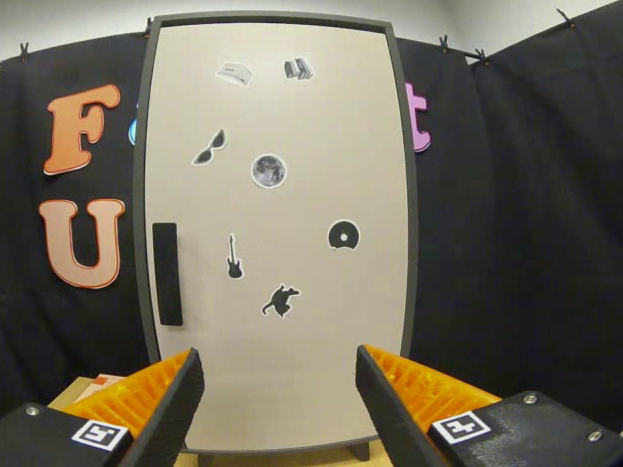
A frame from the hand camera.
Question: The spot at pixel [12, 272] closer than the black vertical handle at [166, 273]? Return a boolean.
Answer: false

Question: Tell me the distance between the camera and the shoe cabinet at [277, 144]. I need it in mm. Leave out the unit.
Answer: 407

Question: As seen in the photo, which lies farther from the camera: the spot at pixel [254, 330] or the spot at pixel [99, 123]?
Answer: spot at pixel [99, 123]

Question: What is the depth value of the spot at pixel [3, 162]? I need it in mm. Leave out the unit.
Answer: 719

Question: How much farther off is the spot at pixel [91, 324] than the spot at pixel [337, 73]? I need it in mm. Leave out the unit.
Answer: 428

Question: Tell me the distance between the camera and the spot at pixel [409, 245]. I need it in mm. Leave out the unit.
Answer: 455

